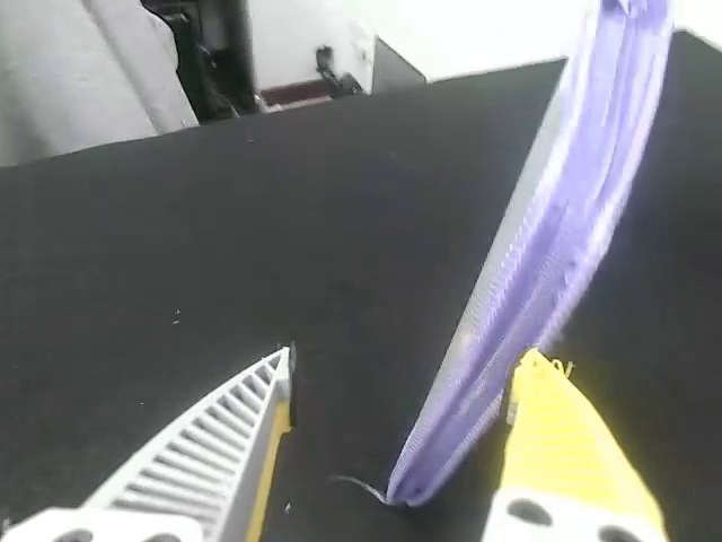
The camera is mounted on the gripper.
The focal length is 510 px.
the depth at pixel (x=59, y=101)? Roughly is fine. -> ~21 inches
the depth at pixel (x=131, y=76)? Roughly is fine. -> ~23 inches
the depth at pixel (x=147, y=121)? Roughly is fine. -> ~24 inches
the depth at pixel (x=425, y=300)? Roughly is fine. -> ~14 inches
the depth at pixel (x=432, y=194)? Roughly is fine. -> ~17 inches
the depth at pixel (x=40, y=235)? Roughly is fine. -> ~16 inches
